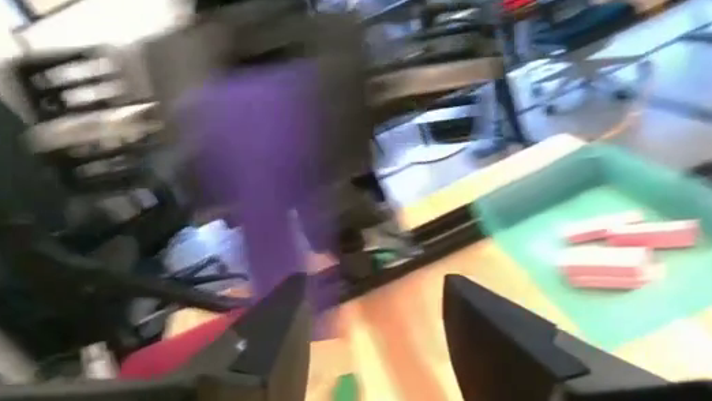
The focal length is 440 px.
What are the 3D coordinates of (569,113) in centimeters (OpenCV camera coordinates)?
(128.2, -51.9, 269.2)

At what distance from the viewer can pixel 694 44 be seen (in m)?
2.855

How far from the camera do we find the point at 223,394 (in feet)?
0.142

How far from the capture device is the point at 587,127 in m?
2.467

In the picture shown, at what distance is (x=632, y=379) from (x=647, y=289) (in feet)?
1.453

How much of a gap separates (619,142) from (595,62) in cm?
86.9

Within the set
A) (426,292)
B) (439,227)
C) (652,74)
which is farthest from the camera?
(652,74)

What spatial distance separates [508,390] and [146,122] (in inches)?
5.48

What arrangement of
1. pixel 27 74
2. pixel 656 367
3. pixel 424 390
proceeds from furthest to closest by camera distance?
pixel 424 390 > pixel 656 367 > pixel 27 74

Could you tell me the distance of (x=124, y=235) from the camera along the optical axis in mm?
2232

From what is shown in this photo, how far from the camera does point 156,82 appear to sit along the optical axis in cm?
14.9

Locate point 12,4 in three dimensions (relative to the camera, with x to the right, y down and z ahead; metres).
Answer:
(-2.267, -1.290, 2.898)

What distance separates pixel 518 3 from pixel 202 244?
228.8 cm

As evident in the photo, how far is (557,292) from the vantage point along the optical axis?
484 mm

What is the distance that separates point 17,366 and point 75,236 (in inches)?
47.62

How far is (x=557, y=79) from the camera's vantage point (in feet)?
9.719

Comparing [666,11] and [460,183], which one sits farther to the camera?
[666,11]

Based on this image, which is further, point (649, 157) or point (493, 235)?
point (649, 157)

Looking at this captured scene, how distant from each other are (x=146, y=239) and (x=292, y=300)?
7.906 feet

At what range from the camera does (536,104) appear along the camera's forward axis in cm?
296.8

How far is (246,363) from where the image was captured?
2.44 inches

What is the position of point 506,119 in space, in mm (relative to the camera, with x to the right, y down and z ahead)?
(906, -487, 2697)

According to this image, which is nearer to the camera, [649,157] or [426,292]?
[426,292]
